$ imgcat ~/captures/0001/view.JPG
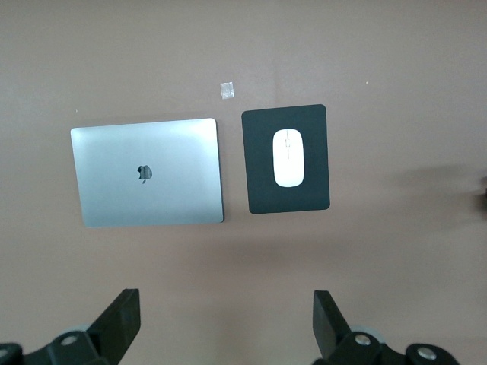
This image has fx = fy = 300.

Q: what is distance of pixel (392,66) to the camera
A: ~0.543 m
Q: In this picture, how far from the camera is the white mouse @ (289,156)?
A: ~0.582 m
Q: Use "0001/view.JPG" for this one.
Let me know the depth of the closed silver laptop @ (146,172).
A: ~0.600 m
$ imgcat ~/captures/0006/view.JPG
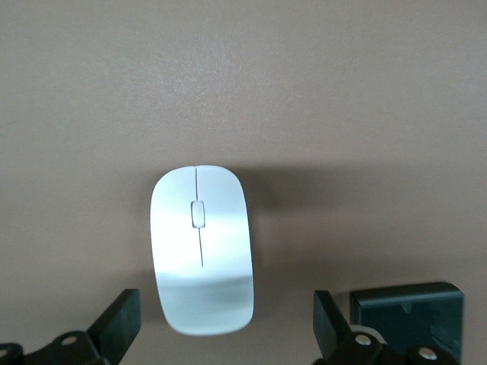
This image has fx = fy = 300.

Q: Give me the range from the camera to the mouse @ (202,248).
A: ~0.175 m
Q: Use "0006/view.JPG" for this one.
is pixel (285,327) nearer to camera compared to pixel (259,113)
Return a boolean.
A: false
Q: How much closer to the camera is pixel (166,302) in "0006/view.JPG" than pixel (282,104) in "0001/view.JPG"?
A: 0.386 m
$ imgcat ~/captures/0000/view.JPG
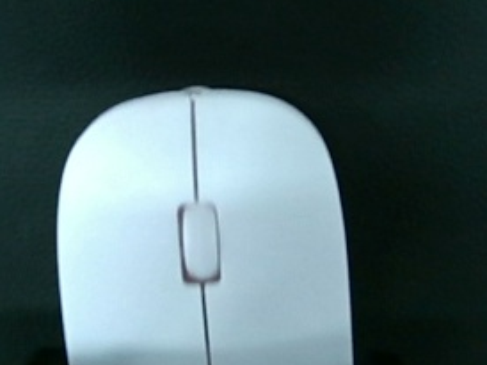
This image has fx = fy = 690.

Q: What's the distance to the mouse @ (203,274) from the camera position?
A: ~0.140 m
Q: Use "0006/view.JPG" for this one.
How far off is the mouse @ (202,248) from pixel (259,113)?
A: ~0.088 m
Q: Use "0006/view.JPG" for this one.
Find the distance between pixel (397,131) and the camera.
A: ~0.187 m
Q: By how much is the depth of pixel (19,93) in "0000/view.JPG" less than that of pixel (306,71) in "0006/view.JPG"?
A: 0.033 m
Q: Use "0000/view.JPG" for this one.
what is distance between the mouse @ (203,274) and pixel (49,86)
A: ~0.051 m
